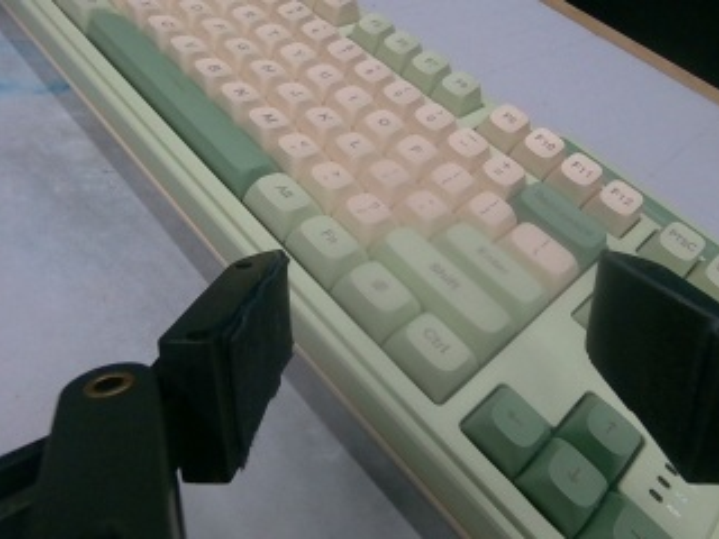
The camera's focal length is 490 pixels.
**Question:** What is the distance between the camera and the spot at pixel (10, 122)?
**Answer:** Roughly 20.4 cm from the viewpoint.

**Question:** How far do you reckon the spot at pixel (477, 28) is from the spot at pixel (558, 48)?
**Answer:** About 6.5 cm apart.

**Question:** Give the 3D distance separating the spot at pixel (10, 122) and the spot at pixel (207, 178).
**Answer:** About 9.6 cm, straight-line.

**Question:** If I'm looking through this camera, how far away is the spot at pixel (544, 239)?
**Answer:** The spot at pixel (544, 239) sits about 16.5 cm away.

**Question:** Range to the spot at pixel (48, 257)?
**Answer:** The spot at pixel (48, 257) sits about 16.7 cm away.

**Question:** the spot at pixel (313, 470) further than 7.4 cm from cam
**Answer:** Yes

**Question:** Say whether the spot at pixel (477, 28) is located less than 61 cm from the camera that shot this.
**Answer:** Yes

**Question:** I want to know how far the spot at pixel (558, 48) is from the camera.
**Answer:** I'd estimate 35.9 cm.

